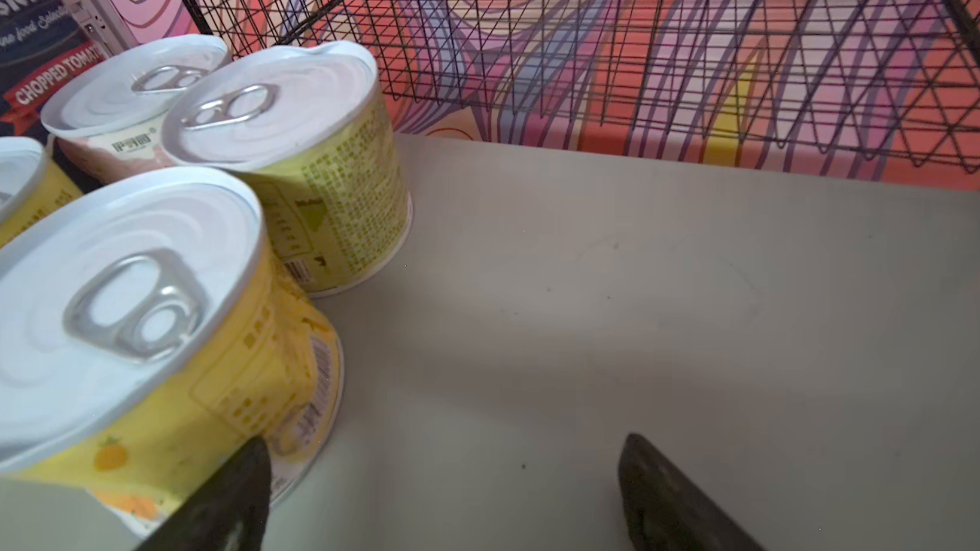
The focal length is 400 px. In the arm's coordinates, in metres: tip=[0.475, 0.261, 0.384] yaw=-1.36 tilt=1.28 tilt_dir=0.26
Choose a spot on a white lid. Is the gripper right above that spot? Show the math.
White lid: pixel (288, 96)
Spot straight below the gripper: (444, 485)
Error right in the picture ≈ -0.043 m
Error up in the picture ≈ 0.096 m
Picture right, in the arm's axes = (cos(yaw), sin(yaw)) = (cos(-1.36), sin(-1.36)) = (0.209, -0.978)
Picture up, in the arm's axes = (-sin(yaw), cos(yaw)) = (0.978, 0.209)
Move = error right · picture right + error up · picture up = -0.043 · (0.209, -0.978) + 0.096 · (0.978, 0.209) = (0.085, 0.062) m
New position = tip + move = (0.475, 0.261) + (0.085, 0.062) = (0.560, 0.323) m
Distance to move = √(0.085² + 0.062²) = 0.105 m
Lined up (within 0.02 m)? 0.105 ≥ 0.02, so no
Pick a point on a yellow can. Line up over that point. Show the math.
Yellow can: pixel (160, 350)
Spot straight below the gripper: (444, 485)
Error right in the picture ≈ -0.045 m
Error up in the picture ≈ 0.006 m
Picture right, in the arm's axes = (cos(yaw), sin(yaw)) = (cos(-1.36), sin(-1.36)) = (0.209, -0.978)
Picture up, in the arm's axes = (-sin(yaw), cos(yaw)) = (0.978, 0.209)
Move = error right · picture right + error up · picture up = -0.045 · (0.209, -0.978) + 0.006 · (0.978, 0.209) = (-0.004, 0.045) m
New position = tip + move = (0.475, 0.261) + (-0.004, 0.045) = (0.471, 0.306) m
Distance to move = √((-0.004)² + 0.045²) = 0.045 m
Lined up to begin with (within 0.02 m)? 0.045 ≥ 0.02, so no
